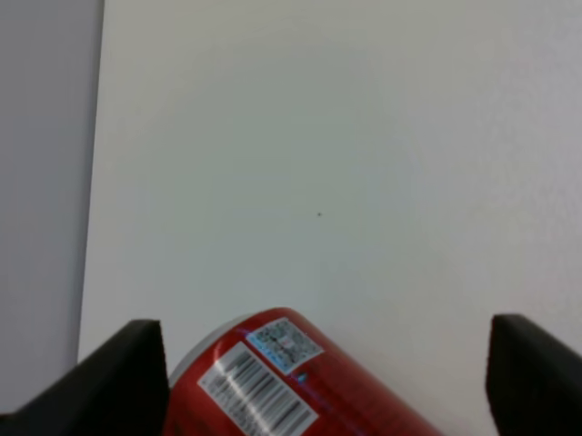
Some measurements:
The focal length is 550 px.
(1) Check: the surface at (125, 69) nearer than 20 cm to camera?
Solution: no
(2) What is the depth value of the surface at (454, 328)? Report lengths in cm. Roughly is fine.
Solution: 18 cm
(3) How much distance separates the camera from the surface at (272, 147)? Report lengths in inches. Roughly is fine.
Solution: 9 in
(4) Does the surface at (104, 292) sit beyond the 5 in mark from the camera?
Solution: yes
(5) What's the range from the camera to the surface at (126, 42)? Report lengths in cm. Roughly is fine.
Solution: 30 cm
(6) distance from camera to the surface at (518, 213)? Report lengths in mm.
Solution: 179 mm
